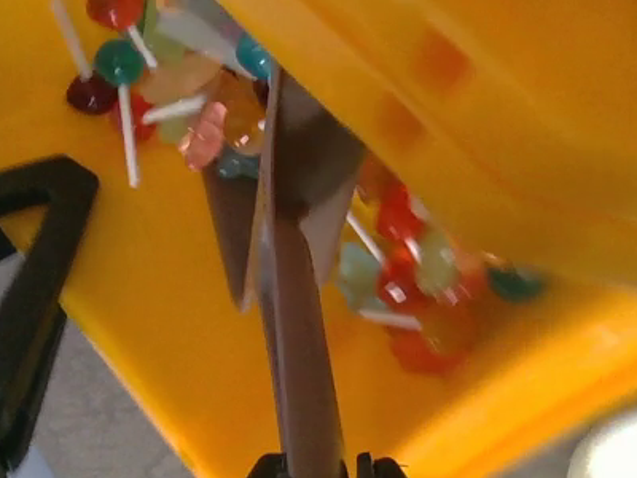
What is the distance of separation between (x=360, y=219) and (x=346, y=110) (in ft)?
0.275

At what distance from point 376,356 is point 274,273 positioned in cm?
7.7

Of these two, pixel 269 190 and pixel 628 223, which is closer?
pixel 628 223

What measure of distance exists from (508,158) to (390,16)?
0.074ft

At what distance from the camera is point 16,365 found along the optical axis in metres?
0.133

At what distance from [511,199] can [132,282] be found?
0.120m

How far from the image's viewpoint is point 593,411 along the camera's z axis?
0.127 m

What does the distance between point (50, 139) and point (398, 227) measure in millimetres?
107

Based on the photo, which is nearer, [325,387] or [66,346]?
[325,387]

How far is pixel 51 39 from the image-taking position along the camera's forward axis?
0.569ft

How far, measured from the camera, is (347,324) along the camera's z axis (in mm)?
185

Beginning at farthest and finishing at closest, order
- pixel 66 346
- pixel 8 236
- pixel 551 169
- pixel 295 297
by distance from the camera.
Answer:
pixel 66 346, pixel 8 236, pixel 295 297, pixel 551 169

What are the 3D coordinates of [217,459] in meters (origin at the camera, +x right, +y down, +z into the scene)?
(-0.025, 0.056, 0.154)

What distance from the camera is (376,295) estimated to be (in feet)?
0.575

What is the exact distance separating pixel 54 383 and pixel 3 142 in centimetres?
30.6

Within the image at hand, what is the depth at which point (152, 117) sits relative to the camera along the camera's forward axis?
189 mm

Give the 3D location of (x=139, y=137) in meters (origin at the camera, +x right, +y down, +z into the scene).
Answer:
(-0.055, -0.031, 0.191)

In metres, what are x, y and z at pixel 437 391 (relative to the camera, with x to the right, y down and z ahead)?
(0.031, 0.040, 0.160)

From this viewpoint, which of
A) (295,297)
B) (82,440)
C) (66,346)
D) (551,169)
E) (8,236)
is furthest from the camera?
(82,440)

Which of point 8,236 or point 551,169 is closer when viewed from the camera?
point 551,169

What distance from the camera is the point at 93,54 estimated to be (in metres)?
0.183

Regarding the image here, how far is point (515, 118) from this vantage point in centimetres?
7.3

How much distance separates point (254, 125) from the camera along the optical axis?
6.75 inches
